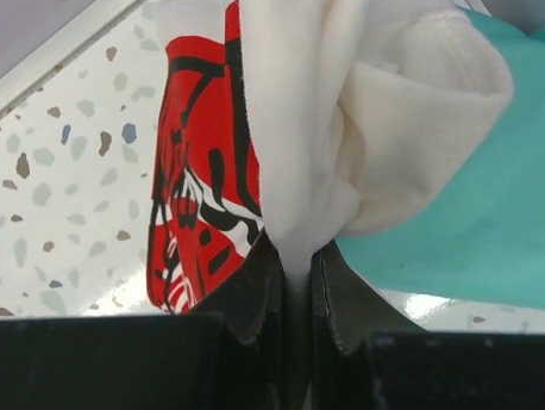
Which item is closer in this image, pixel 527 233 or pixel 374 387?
pixel 374 387

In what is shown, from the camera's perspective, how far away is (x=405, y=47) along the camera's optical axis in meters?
0.123

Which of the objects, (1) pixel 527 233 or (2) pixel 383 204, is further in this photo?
(1) pixel 527 233

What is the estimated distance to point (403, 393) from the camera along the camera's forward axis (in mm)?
31

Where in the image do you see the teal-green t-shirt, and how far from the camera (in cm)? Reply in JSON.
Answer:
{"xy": [495, 210], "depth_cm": 31.0}

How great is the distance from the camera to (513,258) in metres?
0.309

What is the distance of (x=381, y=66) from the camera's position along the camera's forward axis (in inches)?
4.93

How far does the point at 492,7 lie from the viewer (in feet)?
1.092

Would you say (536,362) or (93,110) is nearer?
(536,362)

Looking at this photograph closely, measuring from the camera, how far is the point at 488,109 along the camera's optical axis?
120 millimetres

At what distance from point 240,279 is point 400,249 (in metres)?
0.240

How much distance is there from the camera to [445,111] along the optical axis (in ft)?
0.404

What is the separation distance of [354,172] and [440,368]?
108 millimetres

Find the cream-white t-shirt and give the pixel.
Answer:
(317, 67)

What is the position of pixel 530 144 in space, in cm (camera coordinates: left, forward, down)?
(-17.5, 30.5, -4.1)

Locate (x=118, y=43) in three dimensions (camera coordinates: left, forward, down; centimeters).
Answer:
(12.1, 36.7, -12.6)

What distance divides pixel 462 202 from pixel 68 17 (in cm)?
33.3

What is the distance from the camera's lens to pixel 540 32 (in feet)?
0.985

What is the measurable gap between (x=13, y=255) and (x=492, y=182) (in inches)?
14.97
